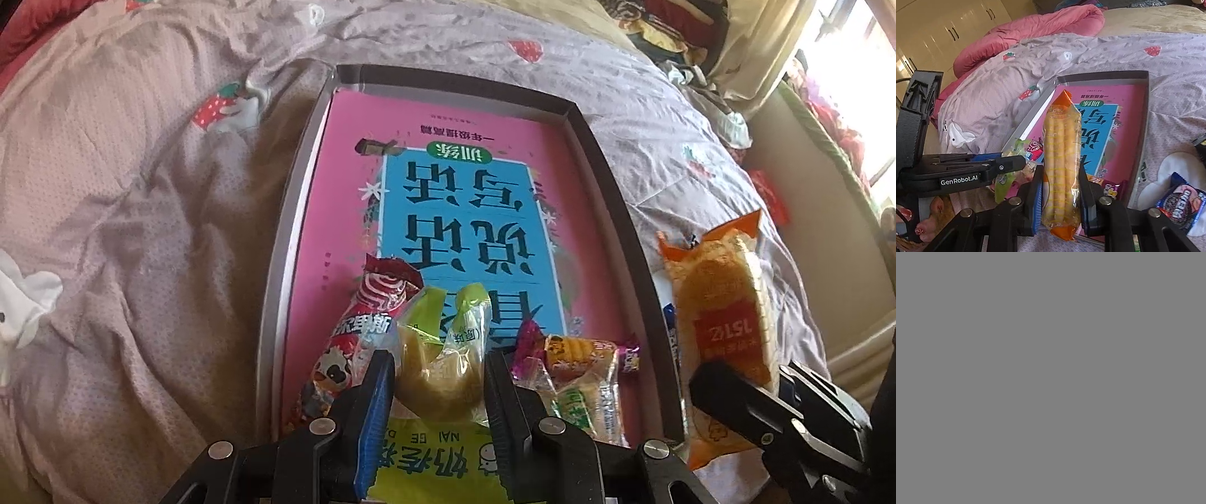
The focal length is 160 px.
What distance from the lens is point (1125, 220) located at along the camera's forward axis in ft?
0.193

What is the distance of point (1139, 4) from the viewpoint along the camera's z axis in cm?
117.0

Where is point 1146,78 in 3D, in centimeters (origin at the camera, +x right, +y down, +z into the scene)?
(18.8, -9.5, 27.4)

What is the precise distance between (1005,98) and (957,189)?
39.6 centimetres

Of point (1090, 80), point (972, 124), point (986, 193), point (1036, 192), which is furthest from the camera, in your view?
point (972, 124)

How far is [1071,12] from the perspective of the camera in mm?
824

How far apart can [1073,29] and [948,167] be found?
0.881m

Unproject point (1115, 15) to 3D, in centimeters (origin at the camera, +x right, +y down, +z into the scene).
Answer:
(52.0, -92.5, 104.6)

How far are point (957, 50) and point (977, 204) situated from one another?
241.5 cm

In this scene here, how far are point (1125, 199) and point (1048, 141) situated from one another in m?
0.120

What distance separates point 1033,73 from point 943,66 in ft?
6.723

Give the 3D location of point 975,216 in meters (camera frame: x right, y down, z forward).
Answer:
(-0.039, 0.046, 0.067)

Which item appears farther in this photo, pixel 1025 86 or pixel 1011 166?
pixel 1025 86

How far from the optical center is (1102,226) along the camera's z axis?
65mm

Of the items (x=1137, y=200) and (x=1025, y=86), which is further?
(x=1025, y=86)

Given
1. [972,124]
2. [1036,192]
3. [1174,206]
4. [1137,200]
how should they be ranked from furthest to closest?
[972,124]
[1137,200]
[1174,206]
[1036,192]

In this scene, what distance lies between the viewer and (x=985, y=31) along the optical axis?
221.1 centimetres

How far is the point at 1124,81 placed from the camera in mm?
306

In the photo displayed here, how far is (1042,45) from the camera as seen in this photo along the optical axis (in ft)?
2.038

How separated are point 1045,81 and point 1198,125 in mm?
412

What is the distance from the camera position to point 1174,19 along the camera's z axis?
1.895ft

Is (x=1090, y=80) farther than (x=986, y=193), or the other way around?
(x=1090, y=80)

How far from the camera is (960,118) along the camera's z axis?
0.410 metres
